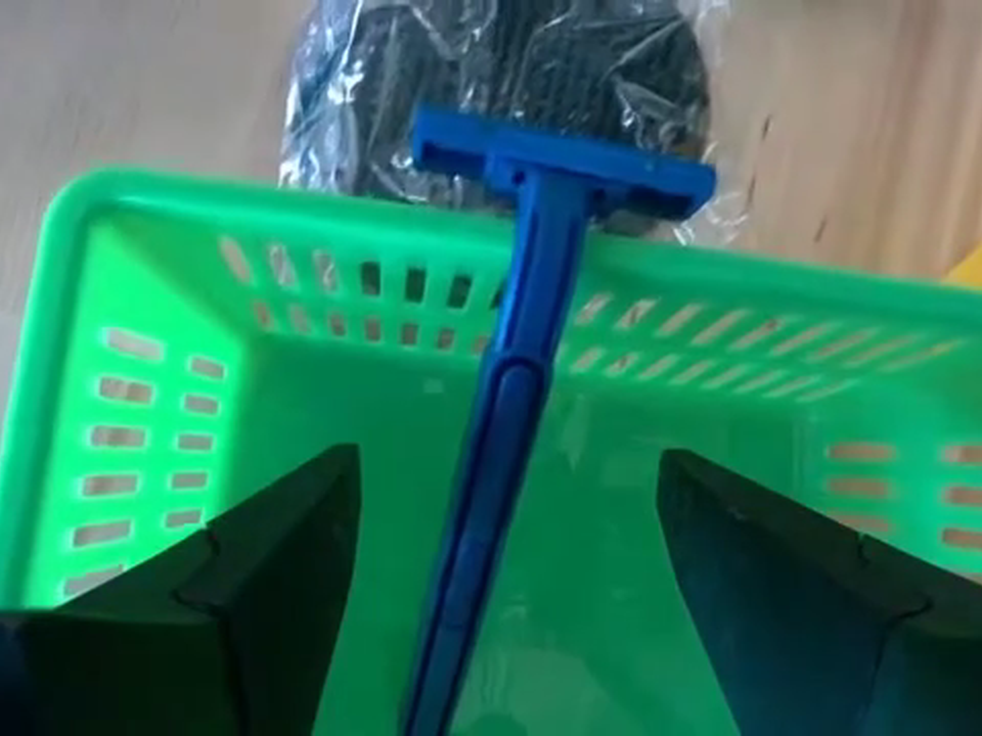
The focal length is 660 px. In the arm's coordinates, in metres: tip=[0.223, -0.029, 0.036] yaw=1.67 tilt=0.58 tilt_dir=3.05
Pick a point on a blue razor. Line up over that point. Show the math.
Blue razor: at (508, 389)
Where the gripper would land: (476, 497)
Gap right in the image ≈ -0.006 m (measured in the arm's xy plane; from this camera angle, the point appears right of the landing spot)
Gap up in the image ≈ 0.012 m
Image right, in the arm's axes = (cos(yaw), sin(yaw)) = (cos(1.67), sin(1.67)) = (-0.099, 0.995)
Image up, in the arm's axes = (-sin(yaw), cos(yaw)) = (-0.995, -0.099)
Move = gap right × image right + gap up × image up = -0.006 × (-0.099, 0.995) + 0.012 × (-0.995, -0.099) = (-0.011, -0.007) m
New position = tip + move = (0.223, -0.029) + (-0.011, -0.007) = (0.212, -0.036) m
Distance to move = √((-0.011)² + (-0.007)²) = 0.013 m
Lined up before moving (within 0.02 m)? 0.013 < 0.02, so yes
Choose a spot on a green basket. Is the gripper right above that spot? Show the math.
Green basket: at (121, 307)
Where the gripper would land: (476, 497)
Gap right in the image ≈ -0.061 m
Gap up in the image ≈ 0.026 m
Image right, in the arm's axes = (cos(yaw), sin(yaw)) = (cos(1.67), sin(1.67)) = (-0.099, 0.995)
Image up, in the arm's axes = (-sin(yaw), cos(yaw)) = (-0.995, -0.099)
Move = gap right × image right + gap up × image up = -0.061 × (-0.099, 0.995) + 0.026 × (-0.995, -0.099) = (-0.020, -0.063) m
New position = tip + move = (0.223, -0.029) + (-0.020, -0.063) = (0.203, -0.092) m
Distance to move = √((-0.020)² + (-0.063)²) = 0.066 m
Lined up (within 0.02 m)? 0.066 ≥ 0.02, so no
